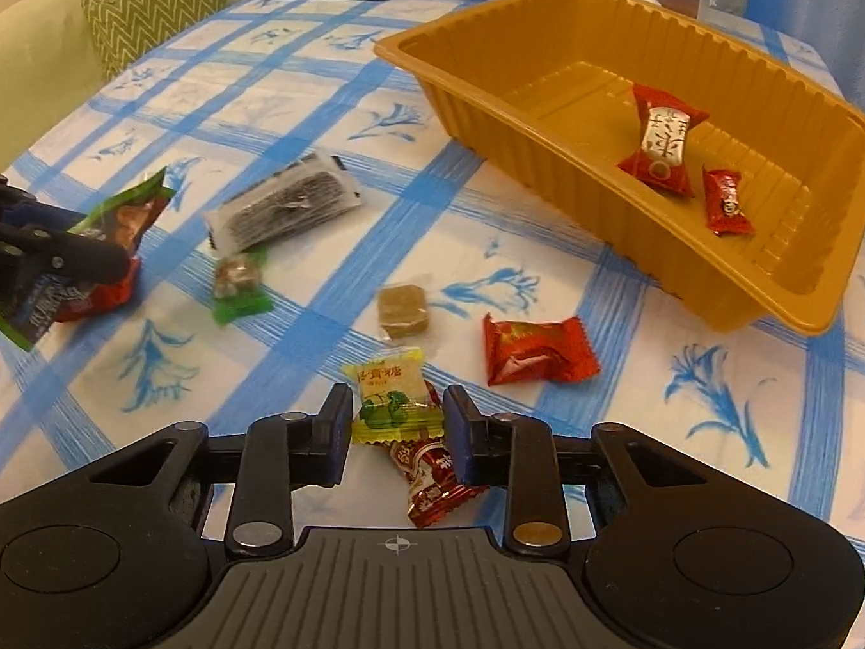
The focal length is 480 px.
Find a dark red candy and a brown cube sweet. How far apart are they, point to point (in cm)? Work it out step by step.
Dark red candy: pixel (430, 479), depth ≈ 13.5 cm
Brown cube sweet: pixel (404, 310), depth ≈ 20.7 cm
Gap across the image ≈ 4.7 cm
Depth gap = 20.7 − 13.5 = 7.2 cm
Distance = √(gap across the image² + depth gap²) = √(4.7² + 7.2²) = 8.6 cm
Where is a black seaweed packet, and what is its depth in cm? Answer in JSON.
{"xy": [286, 203], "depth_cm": 25.0}
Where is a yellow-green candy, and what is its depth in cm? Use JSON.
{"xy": [394, 399], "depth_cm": 13.8}
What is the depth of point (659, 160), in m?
0.232
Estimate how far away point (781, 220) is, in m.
0.218
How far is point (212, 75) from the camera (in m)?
0.429
